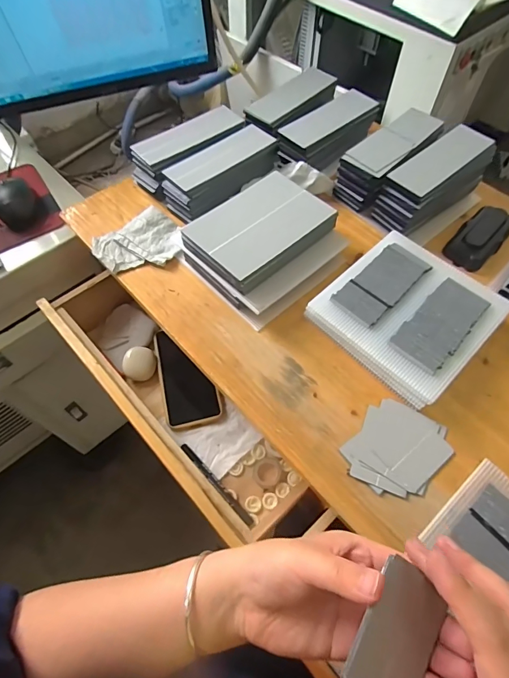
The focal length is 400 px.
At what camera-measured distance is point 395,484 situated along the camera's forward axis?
1.190 feet

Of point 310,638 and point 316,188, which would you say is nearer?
point 310,638

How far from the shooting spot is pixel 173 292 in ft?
1.574

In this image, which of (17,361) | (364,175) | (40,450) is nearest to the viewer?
(364,175)

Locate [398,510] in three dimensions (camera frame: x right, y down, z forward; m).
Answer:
(0.127, 0.152, 0.352)

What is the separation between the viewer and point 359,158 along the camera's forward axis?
506 mm

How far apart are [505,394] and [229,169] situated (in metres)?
0.420

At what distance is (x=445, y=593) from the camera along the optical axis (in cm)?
19.0

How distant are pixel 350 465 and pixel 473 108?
193.1cm

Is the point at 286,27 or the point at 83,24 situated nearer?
the point at 83,24

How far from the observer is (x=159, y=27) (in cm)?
70.6

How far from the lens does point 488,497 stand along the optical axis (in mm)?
351

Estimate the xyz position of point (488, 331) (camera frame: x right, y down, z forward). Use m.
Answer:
(0.242, -0.008, 0.411)

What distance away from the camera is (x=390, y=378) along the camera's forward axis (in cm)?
40.1

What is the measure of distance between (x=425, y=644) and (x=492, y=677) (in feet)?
0.172

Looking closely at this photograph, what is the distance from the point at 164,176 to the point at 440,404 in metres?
0.423

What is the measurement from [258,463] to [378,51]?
1663 mm

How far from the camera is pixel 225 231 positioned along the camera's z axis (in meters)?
0.457

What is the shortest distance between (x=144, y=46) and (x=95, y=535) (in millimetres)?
1197

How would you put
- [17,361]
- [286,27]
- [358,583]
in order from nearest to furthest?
[358,583], [17,361], [286,27]

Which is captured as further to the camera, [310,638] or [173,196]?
[173,196]

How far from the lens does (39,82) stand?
71.6 centimetres

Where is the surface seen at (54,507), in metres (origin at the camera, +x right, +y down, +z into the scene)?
(-0.564, 0.475, 1.120)
